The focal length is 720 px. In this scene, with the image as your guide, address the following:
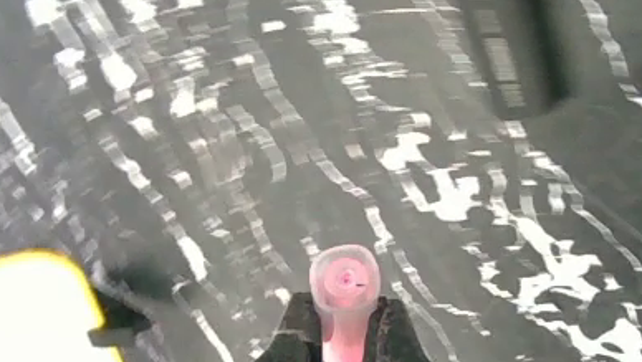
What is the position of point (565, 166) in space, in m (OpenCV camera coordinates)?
(0.084, -0.005, 0.241)

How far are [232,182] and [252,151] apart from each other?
2.8 centimetres

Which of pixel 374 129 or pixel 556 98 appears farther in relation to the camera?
pixel 374 129

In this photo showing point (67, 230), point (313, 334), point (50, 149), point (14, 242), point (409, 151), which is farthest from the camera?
point (14, 242)

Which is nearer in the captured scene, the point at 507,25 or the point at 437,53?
the point at 507,25

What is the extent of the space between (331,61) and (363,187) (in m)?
0.055

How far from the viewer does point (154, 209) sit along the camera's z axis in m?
0.427

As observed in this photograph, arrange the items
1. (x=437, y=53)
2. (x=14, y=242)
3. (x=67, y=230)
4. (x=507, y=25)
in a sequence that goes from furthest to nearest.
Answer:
(x=14, y=242) → (x=67, y=230) → (x=437, y=53) → (x=507, y=25)

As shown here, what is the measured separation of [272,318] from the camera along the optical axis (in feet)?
1.309

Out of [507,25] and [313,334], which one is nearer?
[313,334]

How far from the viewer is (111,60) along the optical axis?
390 millimetres

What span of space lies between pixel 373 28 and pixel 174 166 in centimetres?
16.6

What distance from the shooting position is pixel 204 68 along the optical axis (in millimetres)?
344

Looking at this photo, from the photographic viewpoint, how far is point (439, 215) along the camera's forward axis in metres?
0.287

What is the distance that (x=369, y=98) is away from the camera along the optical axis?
285mm

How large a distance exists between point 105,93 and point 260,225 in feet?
0.388

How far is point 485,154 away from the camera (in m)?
0.260

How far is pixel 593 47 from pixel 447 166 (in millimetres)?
76

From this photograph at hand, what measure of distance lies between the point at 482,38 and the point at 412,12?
37 mm

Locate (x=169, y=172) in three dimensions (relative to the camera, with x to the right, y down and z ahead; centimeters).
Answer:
(-8.1, -0.4, 40.1)

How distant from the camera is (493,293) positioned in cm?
28.6

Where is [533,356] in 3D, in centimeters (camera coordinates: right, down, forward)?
(8.8, 7.2, 28.6)

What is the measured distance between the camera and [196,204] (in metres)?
0.398
